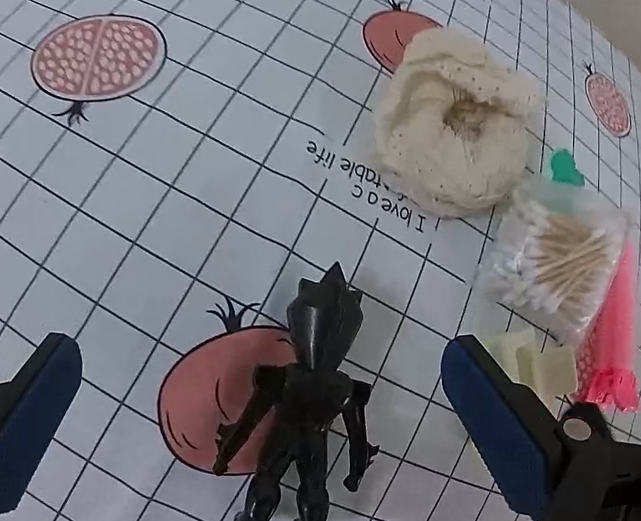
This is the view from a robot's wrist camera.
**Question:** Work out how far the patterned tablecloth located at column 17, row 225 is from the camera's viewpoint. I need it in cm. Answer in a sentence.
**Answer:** The camera is 14.7 cm from the patterned tablecloth located at column 17, row 225.

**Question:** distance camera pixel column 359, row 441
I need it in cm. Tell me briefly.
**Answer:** 14.9 cm.

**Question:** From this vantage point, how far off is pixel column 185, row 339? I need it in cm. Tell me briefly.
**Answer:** Estimated at 15.8 cm.

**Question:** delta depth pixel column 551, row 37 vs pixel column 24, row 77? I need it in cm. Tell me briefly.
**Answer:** Looks like 12.4 cm.

